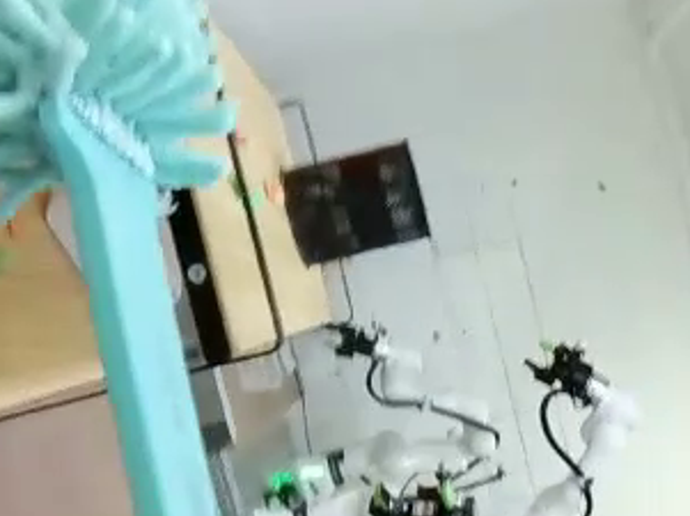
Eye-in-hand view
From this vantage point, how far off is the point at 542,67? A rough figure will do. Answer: It's roughly 12 feet from the lens.
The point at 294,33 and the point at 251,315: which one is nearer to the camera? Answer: It looks like the point at 251,315 is nearer.
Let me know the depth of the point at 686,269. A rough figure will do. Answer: About 12 feet from the camera.
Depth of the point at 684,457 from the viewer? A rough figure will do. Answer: Looks like 12 feet.
